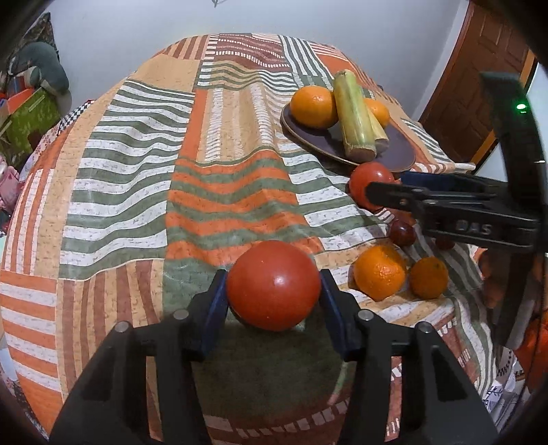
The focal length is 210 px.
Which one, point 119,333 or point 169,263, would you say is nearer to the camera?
point 119,333

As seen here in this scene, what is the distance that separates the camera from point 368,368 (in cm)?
4.8

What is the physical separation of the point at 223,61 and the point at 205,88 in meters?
0.099

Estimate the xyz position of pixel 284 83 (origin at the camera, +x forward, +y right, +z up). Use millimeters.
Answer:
(348, 20, 270)

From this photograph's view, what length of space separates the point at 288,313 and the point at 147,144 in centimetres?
22.3

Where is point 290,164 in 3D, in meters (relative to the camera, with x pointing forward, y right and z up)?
(0.206, 0.016, 0.057)

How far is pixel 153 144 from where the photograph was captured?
0.196m

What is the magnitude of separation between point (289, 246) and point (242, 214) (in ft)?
0.233

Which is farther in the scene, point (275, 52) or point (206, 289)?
point (275, 52)

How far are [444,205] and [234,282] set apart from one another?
0.118 metres

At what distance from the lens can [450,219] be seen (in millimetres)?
85

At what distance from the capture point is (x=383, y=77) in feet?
4.235

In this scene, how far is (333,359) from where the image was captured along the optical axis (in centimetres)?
9.7

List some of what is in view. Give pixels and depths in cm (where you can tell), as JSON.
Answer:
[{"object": "wooden door", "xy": [473, 89]}, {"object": "red tomato", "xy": [274, 284], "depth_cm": 9.0}, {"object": "striped patchwork cloth", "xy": [206, 171], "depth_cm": 19.4}]

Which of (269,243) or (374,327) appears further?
(269,243)

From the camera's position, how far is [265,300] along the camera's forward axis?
0.290ft

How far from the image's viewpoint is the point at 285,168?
20.0 cm

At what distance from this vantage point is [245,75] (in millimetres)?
340
